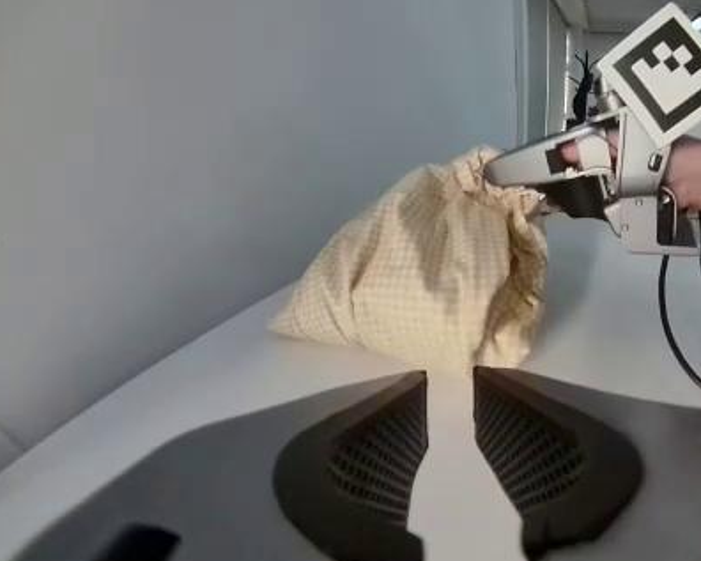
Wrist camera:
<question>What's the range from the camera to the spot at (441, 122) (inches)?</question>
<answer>26.0 in.</answer>
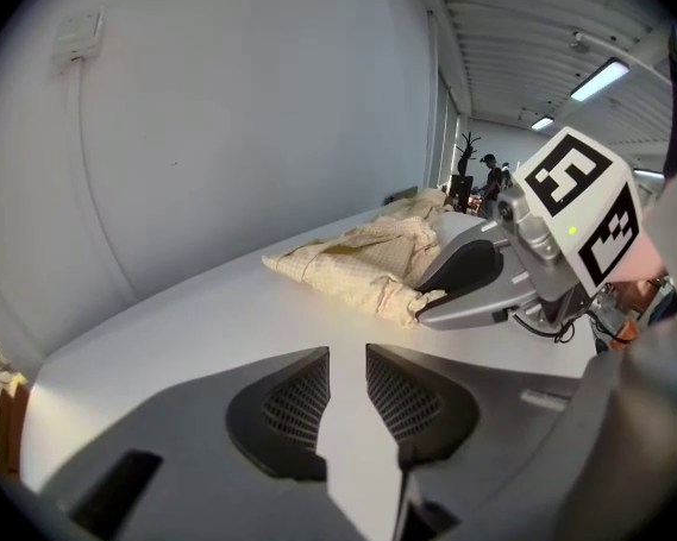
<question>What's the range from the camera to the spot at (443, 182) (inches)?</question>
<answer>119.8 in.</answer>
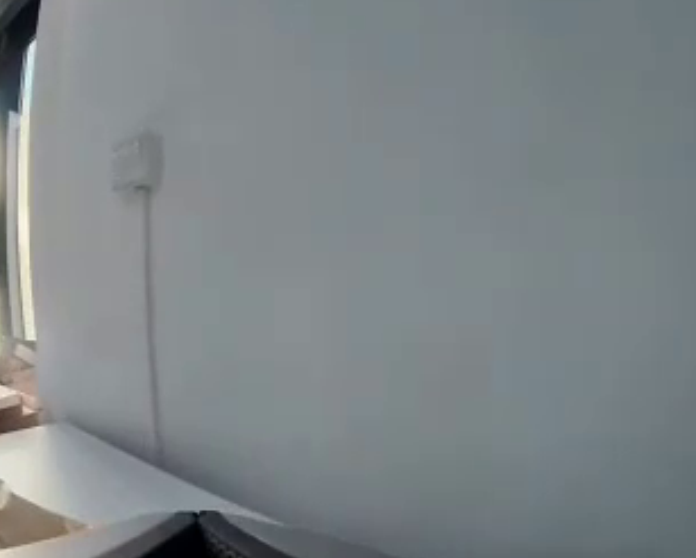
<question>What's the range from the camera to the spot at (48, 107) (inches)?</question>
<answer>22.2 in.</answer>
